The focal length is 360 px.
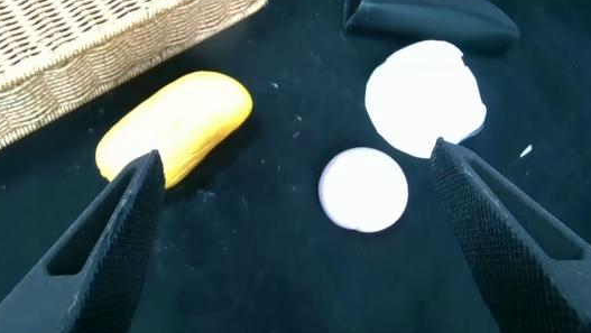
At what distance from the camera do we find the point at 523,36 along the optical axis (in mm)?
434

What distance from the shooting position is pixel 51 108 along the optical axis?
0.250 meters

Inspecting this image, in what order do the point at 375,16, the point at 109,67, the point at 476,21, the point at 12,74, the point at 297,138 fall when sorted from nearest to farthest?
1. the point at 12,74
2. the point at 109,67
3. the point at 297,138
4. the point at 375,16
5. the point at 476,21

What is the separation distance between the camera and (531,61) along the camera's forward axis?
0.425 m

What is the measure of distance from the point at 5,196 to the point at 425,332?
0.334m

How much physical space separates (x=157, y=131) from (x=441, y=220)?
25.2 centimetres

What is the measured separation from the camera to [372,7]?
0.340 m

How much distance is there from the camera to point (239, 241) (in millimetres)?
276

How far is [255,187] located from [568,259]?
0.228m

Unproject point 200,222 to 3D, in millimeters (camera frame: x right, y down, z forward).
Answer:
(-73, 43, 272)

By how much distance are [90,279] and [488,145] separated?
38.3 centimetres

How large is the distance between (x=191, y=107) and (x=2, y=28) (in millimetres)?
128

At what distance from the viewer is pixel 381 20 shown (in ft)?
1.152

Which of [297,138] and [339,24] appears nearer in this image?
[297,138]

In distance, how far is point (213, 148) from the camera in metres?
0.292

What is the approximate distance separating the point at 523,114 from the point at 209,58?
32.8cm

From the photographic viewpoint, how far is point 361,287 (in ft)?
0.962

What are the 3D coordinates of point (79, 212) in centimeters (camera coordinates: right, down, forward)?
(-15.6, 3.3, 24.9)

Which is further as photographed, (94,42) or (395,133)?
(395,133)

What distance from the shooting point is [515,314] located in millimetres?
89

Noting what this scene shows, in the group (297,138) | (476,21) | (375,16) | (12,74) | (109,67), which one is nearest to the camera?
(12,74)

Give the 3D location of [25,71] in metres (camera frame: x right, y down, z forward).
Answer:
(-0.165, -0.058, 0.207)

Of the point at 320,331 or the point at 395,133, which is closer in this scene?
the point at 320,331
